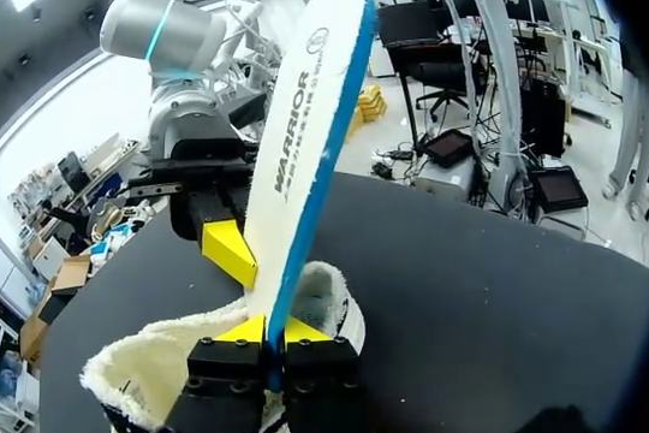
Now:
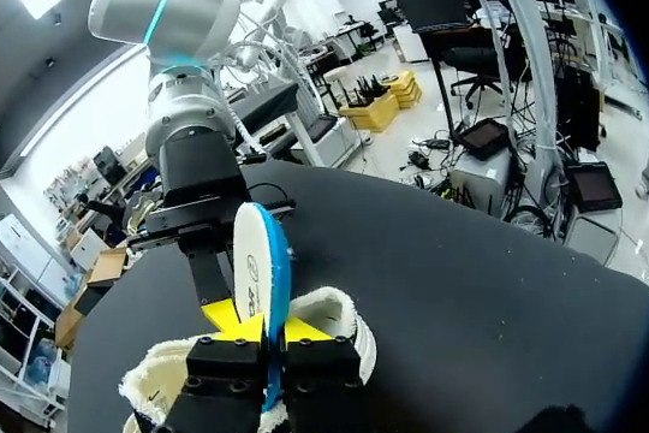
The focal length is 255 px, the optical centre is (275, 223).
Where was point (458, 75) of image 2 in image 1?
[424, 89]
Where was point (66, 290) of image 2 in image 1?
[29, 300]
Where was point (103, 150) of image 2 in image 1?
[68, 156]
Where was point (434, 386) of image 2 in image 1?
[432, 353]
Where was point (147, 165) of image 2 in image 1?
[111, 172]
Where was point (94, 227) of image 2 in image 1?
[56, 236]
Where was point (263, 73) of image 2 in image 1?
[232, 83]
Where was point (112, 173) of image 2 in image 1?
[75, 180]
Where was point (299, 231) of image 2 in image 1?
hidden
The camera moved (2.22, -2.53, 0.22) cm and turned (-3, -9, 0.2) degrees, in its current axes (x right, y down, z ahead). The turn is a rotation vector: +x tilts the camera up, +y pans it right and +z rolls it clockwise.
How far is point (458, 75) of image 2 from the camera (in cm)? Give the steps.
Match in image 1: (424, 89)
Lens distortion: too large to triangulate
Depth by eye: about 188.4 cm
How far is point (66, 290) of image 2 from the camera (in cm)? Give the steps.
Match in image 1: (29, 300)
Lens distortion: too large to triangulate
Depth by eye: about 267.5 cm
